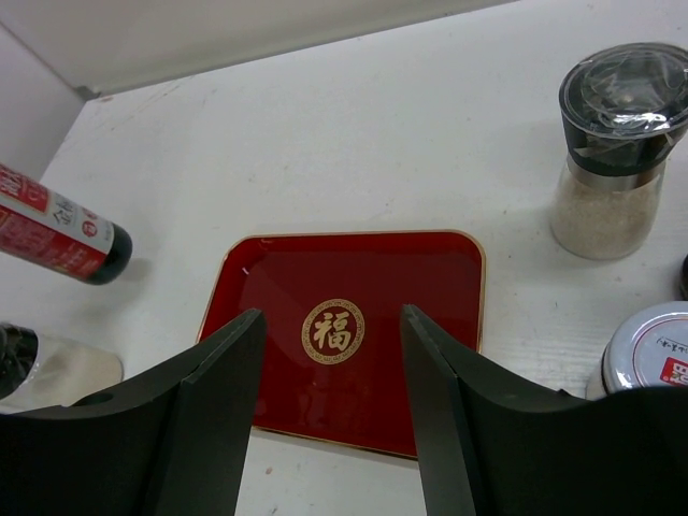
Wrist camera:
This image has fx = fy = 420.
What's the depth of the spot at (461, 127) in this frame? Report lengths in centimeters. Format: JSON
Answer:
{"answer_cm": 39.7}
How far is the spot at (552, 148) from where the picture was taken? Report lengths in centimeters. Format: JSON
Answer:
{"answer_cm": 35.2}
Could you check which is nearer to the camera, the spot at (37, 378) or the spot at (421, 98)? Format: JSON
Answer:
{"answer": "spot at (37, 378)"}
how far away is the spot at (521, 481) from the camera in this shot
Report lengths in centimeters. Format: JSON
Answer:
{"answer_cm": 5.5}
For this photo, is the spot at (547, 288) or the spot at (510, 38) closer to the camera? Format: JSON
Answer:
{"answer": "spot at (547, 288)"}
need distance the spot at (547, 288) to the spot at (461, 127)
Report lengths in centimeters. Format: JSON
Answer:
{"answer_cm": 17.8}
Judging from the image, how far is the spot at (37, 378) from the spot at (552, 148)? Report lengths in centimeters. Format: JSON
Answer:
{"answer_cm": 46.3}
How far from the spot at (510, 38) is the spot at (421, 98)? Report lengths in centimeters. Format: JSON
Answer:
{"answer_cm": 10.9}
